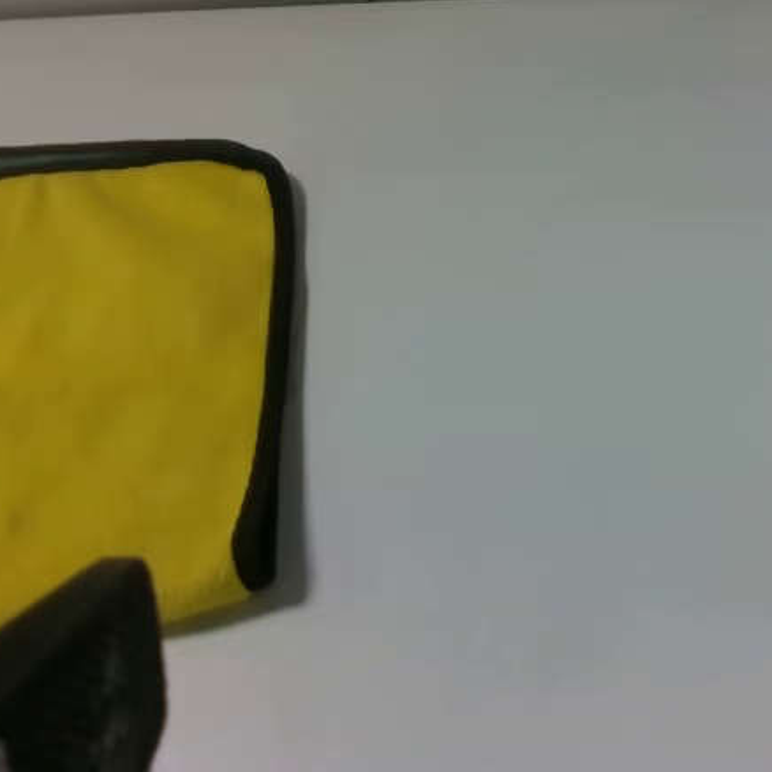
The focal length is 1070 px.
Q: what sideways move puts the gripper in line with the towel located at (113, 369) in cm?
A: left by 17.7 centimeters
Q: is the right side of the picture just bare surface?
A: Yes, there's nothing lying on that side.
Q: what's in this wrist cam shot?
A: A yellow cloth with dark edging lies on a plain pale surface, with a dark gripper part poking in at the bottom left.
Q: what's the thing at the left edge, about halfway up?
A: It's a folded-looking cloth or towel.
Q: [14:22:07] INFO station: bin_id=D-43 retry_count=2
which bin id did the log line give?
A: D-43
